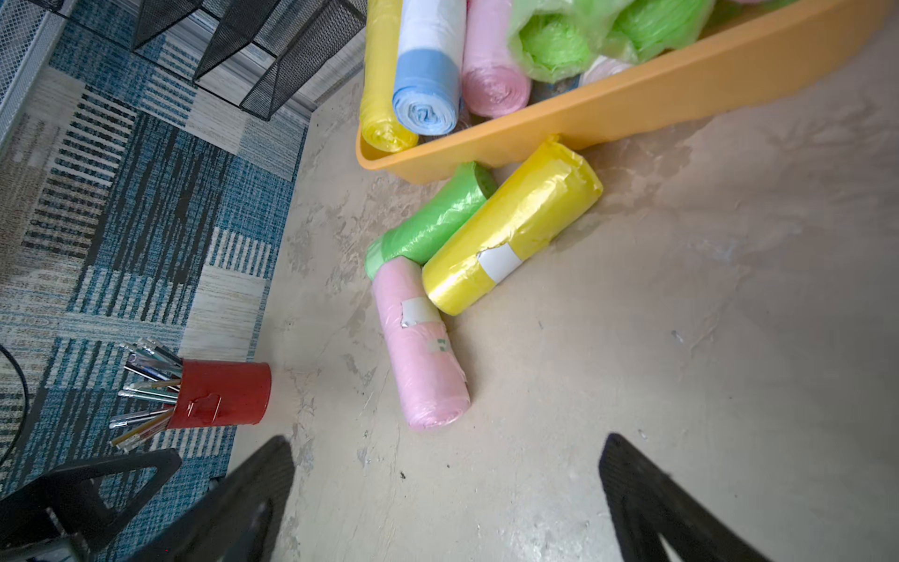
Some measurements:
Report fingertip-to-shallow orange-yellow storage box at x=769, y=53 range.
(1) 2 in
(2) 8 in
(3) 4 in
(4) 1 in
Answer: 2
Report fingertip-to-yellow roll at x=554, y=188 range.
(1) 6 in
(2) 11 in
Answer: 1
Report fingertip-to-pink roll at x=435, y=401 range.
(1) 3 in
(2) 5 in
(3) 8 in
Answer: 2
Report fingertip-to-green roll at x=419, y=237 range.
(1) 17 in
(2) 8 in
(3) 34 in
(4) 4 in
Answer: 2
